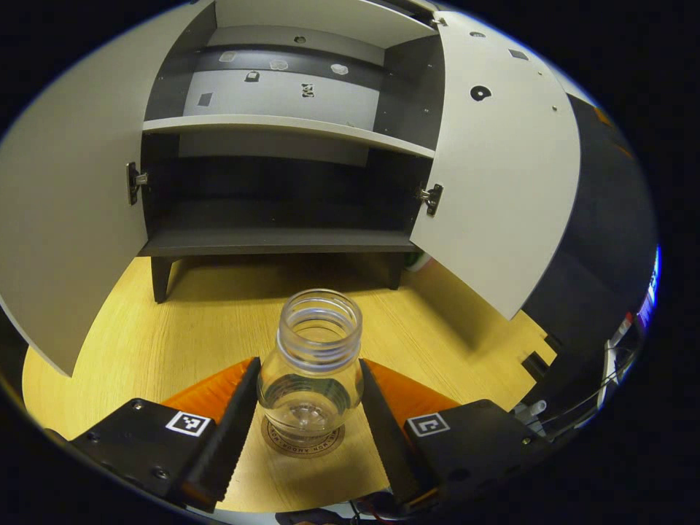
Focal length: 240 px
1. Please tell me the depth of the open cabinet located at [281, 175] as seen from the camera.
Roughly 48.8 centimeters from the viewpoint.
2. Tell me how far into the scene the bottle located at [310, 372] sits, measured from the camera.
10.3 centimeters.
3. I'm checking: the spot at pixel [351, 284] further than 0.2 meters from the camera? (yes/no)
yes
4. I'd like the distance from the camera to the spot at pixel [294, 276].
I'd estimate 42.7 centimeters.
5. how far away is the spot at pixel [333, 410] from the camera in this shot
It's about 10.6 centimeters away.
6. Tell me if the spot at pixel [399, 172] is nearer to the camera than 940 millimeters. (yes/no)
yes
